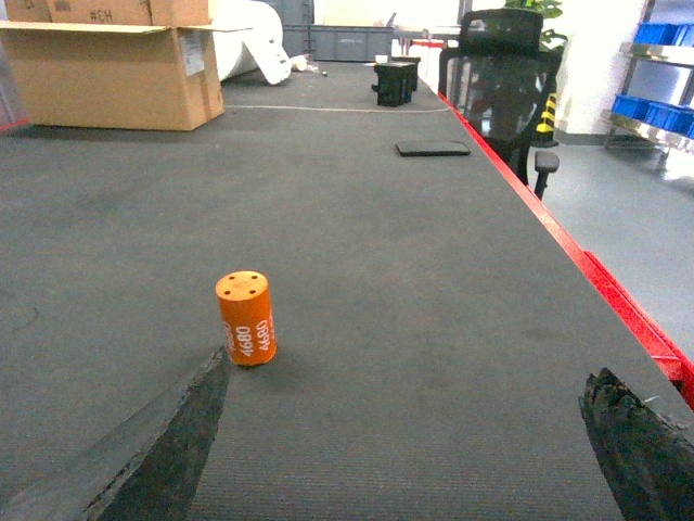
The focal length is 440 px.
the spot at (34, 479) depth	12.1in
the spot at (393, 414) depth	14.3in
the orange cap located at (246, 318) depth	14.7in
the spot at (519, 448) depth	13.4in
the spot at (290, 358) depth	16.4in
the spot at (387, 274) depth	22.0in
